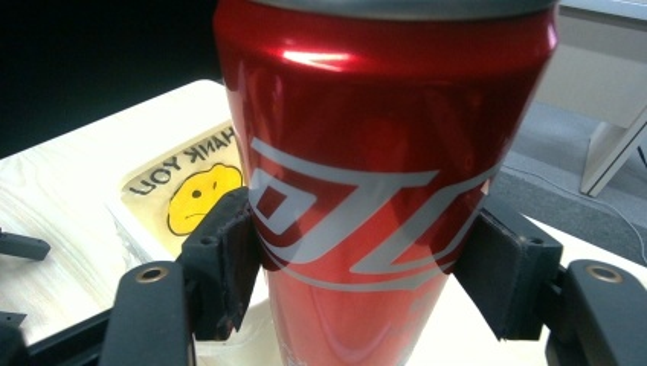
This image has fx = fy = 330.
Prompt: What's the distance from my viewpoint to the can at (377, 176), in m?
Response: 0.056m

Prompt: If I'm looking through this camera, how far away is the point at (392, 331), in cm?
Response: 8.7cm

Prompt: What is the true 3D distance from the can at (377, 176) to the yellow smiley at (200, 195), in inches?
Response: 11.1in

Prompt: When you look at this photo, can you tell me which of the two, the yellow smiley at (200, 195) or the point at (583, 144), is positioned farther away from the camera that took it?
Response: the point at (583, 144)

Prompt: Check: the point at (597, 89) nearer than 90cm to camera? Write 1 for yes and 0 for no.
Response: 0

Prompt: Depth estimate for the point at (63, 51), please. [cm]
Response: 82.1cm

